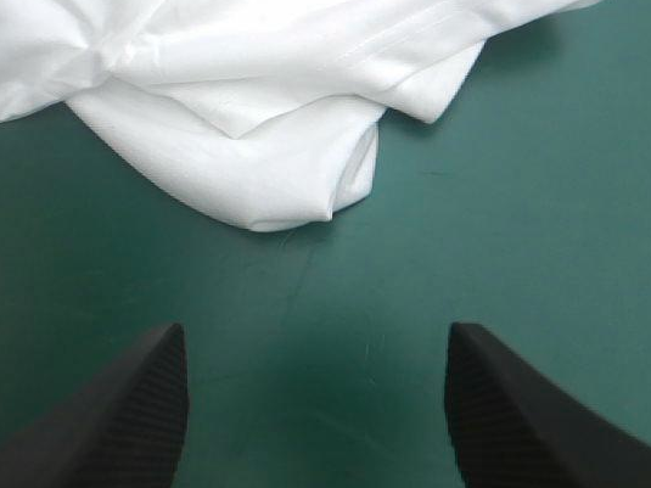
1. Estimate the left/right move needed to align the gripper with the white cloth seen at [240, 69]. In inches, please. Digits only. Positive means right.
-1.1
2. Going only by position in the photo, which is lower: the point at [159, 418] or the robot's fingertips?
The point at [159, 418].
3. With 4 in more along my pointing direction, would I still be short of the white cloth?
Yep.
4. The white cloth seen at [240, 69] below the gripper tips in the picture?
Nope.
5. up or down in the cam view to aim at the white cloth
up
